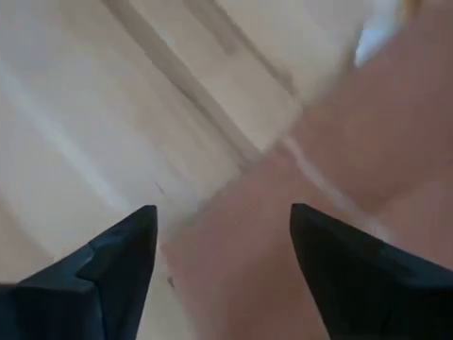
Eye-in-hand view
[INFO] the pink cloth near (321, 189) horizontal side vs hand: right
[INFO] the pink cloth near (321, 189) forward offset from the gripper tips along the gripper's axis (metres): 0.068
